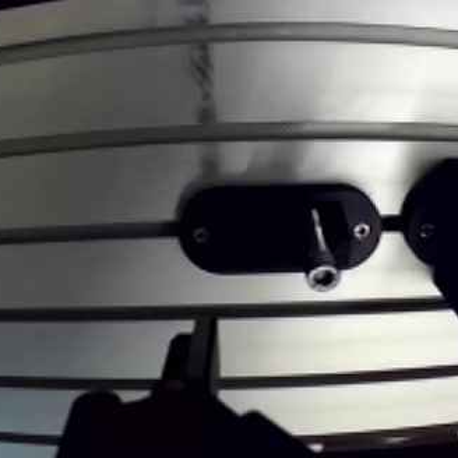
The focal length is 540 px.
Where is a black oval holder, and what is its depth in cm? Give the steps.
Pixel: (247, 229)
Edge pixels: (178, 236), (380, 236)
Size in the image = 380 − 178 = 202 px
True size ≈ 10.4 cm
Depth = focal length × true size / size in the image = 540 × 10.4 / 202 = 27.8 cm
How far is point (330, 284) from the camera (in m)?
0.23
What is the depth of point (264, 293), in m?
0.30
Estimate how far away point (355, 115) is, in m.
0.26
